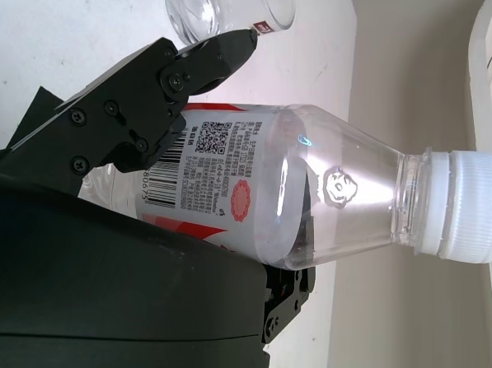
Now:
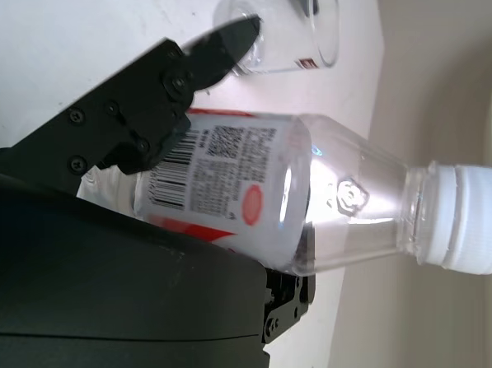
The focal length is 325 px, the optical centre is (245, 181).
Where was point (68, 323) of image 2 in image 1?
on the gripper
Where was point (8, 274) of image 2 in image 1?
on the gripper
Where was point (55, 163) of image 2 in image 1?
on the gripper
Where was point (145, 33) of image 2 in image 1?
[90, 9]
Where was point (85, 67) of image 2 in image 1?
[26, 44]
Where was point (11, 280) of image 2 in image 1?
on the gripper
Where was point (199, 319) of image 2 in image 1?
on the gripper
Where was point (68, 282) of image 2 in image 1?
on the gripper
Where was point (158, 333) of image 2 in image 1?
on the gripper
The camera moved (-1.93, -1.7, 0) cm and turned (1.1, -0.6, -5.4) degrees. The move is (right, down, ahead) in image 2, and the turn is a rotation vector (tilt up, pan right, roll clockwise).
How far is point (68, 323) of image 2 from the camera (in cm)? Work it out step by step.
In image 1: it moves with the camera, so can't triangulate
Estimated depth ≈ 5.0 cm
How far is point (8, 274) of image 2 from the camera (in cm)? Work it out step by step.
In image 1: it moves with the camera, so can't triangulate
Estimated depth ≈ 4.5 cm
